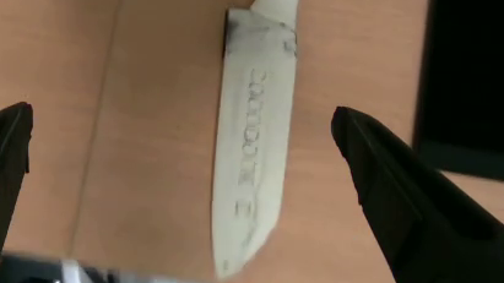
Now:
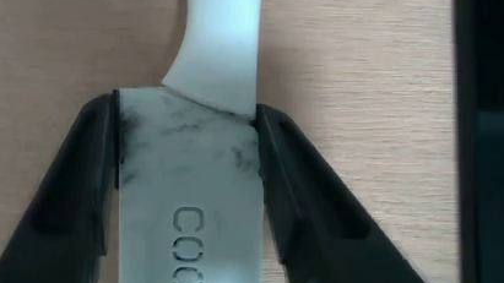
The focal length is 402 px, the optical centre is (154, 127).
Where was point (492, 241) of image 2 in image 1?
[429, 126]
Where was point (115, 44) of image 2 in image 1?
out of view
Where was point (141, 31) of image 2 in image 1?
out of view
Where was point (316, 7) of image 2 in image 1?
out of view
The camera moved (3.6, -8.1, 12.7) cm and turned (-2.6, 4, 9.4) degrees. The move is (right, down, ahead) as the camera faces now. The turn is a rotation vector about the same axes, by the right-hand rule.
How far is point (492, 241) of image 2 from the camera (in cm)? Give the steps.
Same point in image 1: (429, 126)
Lens distortion: small
Corrected for the turn = (429, 126) rotated by (2.6, -4, -9.4) degrees = (386, 67)
Shift in y = 67 − 241 = -174 px
Pixels from centre = 67 − 127 = -60 px
Depth = (focal length × move down − pixels from centre × move ahead) / shift = (402 × (-8.1) − (-60) × 12.7) / (-174) = (-3256.2 − (-762)) / (-174) = -2494.2 / (-174) = 14.3 cm
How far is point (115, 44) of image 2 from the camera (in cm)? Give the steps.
Same point in image 1: out of view, so can't triangulate
Depth ≈ 14.5 cm
